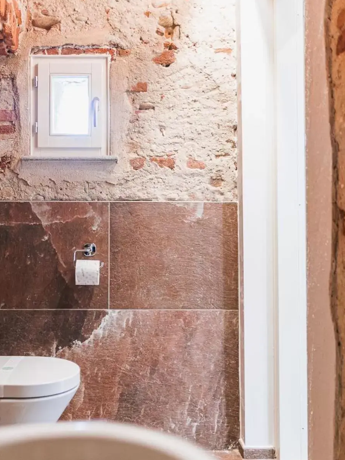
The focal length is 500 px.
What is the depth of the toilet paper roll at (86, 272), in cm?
221.5
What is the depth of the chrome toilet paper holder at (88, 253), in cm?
231.8
